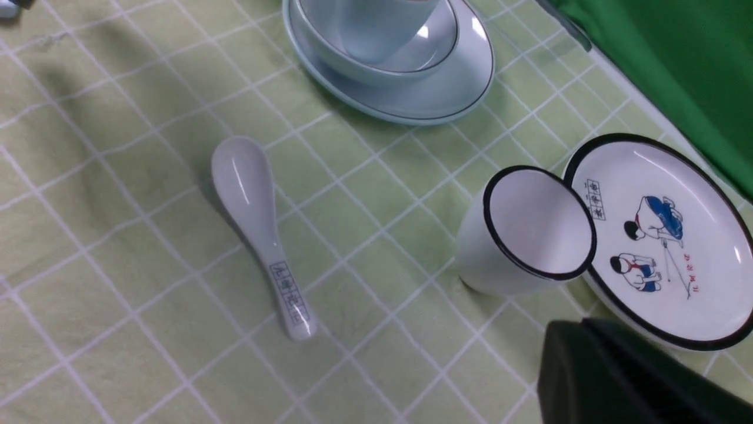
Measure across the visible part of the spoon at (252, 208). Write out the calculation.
Actual size ~ 13.5 cm
Edges: (231, 137), (290, 336)
Apparent size = sqrt((290 - 231)**2 + (336 - 137)**2) = 208 px
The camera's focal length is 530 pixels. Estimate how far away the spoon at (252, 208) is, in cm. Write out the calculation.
Distance = focal length * actual size / apparent size = 530 * 13.5 / 208 = 34.4 cm
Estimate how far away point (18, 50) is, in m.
0.375
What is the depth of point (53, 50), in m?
0.385
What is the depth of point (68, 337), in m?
0.297
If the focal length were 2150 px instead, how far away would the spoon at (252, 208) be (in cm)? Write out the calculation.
Distance = focal length * actual size / apparent size = 2150 * 13.5 / 208 = 139.5 cm
